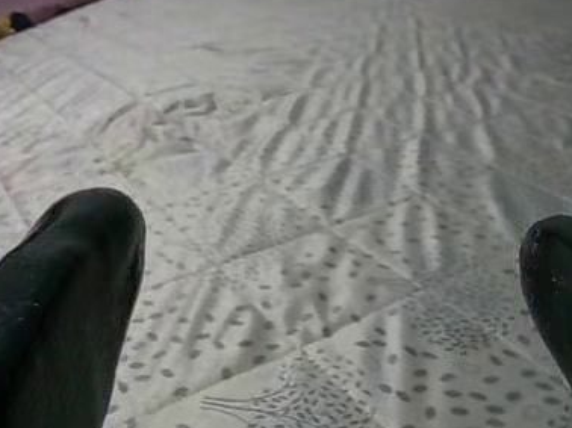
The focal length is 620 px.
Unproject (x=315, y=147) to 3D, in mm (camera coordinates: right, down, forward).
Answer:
(30, -67, 618)

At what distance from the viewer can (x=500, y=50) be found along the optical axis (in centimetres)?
92.6

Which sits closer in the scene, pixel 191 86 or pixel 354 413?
pixel 354 413

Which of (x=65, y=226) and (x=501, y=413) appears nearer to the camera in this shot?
(x=65, y=226)

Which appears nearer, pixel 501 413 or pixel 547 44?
pixel 501 413

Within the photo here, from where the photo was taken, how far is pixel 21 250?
0.080 meters

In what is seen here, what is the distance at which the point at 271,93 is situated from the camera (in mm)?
767

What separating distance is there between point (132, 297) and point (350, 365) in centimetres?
26.1

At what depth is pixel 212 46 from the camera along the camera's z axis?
3.190 ft

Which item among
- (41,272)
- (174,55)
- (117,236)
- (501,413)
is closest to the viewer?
(41,272)

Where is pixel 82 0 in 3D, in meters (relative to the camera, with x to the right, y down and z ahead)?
(-0.426, -0.447, 1.277)

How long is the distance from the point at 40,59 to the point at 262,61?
1.115ft

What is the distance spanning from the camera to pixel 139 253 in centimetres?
10.7

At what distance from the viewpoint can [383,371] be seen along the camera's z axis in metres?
0.341

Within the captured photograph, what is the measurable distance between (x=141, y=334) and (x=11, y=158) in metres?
0.330

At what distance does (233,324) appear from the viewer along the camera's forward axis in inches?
14.91

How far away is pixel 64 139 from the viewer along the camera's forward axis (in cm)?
64.8

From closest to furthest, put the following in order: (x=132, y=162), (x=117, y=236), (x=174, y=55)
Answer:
1. (x=117, y=236)
2. (x=132, y=162)
3. (x=174, y=55)

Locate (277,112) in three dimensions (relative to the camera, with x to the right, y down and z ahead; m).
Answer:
(-0.010, -0.118, 0.707)

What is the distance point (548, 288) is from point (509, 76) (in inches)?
31.36

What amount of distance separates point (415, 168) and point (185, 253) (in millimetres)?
240

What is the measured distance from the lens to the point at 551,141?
62.6 centimetres

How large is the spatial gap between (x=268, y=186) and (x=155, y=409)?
0.257m
